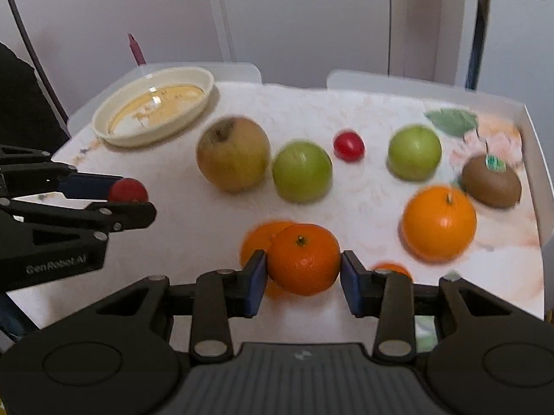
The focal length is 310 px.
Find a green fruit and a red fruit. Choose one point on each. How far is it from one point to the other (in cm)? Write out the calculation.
Green fruit: at (303, 168), depth ≈ 26.0 cm
Red fruit: at (128, 189), depth ≈ 18.4 cm
Difference across the image ≈ 11.7 cm
Depth difference = 26.0 − 18.4 = 7.6 cm
Total distance = √(difference across the image² + depth difference²) = √(11.7² + 7.6²) = 14.0 cm
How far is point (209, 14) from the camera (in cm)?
127.2
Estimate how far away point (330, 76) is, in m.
0.41
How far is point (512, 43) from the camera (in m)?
0.33
